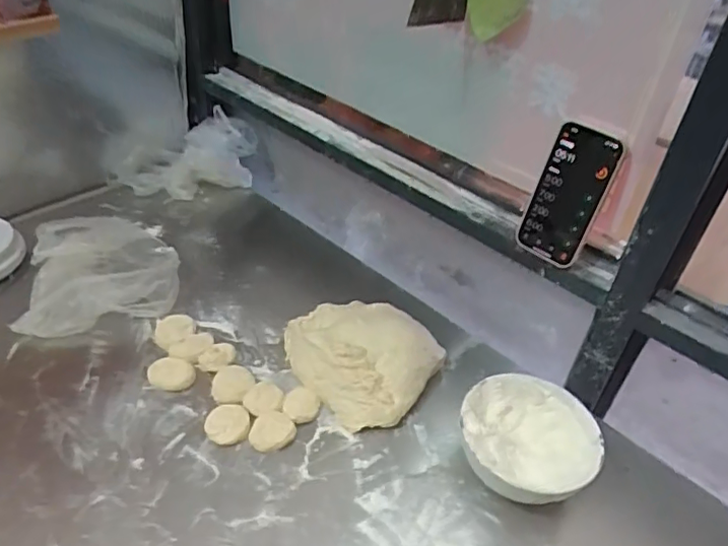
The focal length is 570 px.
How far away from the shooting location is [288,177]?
3.242 feet

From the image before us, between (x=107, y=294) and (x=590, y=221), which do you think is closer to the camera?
(x=590, y=221)

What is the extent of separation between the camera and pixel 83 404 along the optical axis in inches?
25.16

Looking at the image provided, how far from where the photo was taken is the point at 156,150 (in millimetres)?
1035

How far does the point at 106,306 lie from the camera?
729 mm

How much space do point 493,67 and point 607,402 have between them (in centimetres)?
43.4

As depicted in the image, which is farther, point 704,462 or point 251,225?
point 251,225

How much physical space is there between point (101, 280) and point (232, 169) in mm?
335

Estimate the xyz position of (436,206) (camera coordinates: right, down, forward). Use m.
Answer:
(0.092, -0.085, 0.729)

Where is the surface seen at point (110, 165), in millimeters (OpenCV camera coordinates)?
(-458, -193, 1027)

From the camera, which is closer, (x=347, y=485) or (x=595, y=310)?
(x=347, y=485)

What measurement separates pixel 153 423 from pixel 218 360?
4.03 inches

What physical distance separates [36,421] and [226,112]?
611 millimetres

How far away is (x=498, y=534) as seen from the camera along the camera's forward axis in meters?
0.562

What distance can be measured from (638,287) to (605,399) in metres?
0.192

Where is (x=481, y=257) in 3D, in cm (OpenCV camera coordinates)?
(15.1, -2.0, 72.9)

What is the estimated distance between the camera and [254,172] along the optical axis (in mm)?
1035

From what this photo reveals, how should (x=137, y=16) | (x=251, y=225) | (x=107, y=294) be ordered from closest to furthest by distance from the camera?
(x=107, y=294) → (x=251, y=225) → (x=137, y=16)

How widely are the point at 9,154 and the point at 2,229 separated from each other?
33.6 centimetres

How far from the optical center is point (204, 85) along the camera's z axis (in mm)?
1055

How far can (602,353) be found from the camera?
641mm

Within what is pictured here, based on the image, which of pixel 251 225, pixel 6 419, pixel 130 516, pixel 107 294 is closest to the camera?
pixel 130 516

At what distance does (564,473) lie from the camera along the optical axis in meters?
0.570
